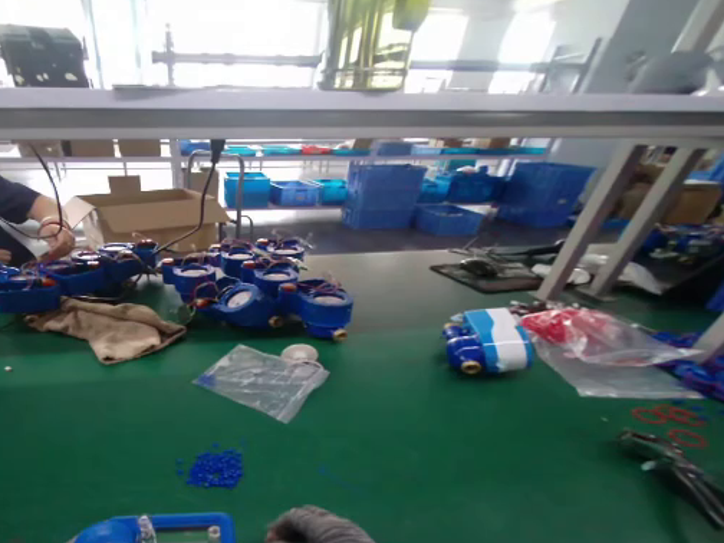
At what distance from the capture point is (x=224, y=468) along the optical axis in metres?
0.449

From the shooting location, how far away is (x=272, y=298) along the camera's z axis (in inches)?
32.19

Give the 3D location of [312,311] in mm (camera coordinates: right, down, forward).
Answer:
(-89, 96, 811)

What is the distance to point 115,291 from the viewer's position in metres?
0.929

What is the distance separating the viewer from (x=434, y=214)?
6.005m

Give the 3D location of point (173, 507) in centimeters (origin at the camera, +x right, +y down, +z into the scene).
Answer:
(-18.5, 32.2, 38.0)

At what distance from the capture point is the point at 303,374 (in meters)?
0.642

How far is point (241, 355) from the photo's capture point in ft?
2.179

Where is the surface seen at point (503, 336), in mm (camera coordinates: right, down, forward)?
(208, 139, 768)

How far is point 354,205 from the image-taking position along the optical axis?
15.570 ft

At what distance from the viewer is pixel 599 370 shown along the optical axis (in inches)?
34.50

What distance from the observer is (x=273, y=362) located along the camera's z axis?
0.657 metres
